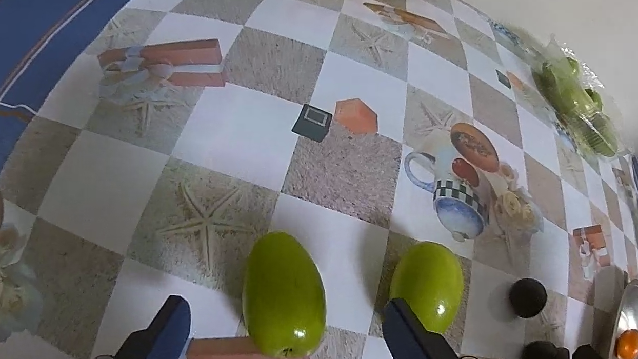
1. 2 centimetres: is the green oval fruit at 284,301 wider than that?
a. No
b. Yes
b. Yes
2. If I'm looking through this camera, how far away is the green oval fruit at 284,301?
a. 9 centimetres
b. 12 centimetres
b. 12 centimetres
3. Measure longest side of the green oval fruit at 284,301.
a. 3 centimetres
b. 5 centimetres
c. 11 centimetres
b. 5 centimetres
